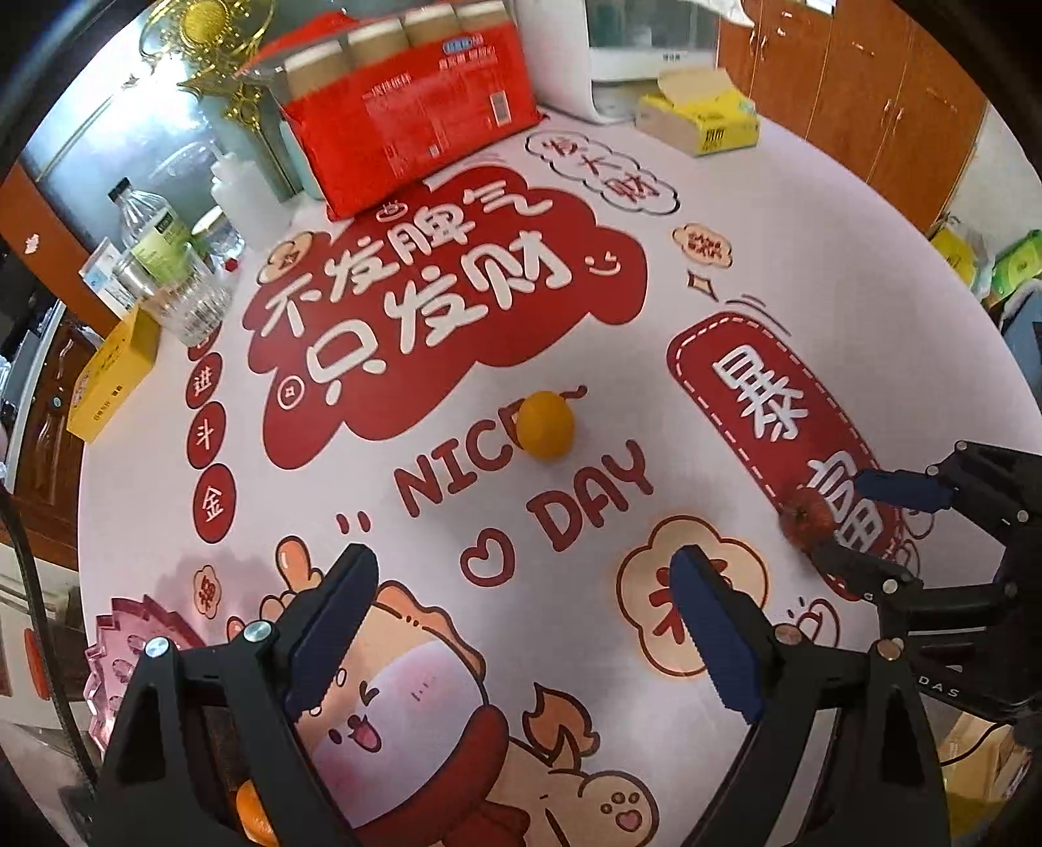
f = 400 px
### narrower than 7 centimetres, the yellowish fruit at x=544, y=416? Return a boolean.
true

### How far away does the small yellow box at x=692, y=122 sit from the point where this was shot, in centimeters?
29.8

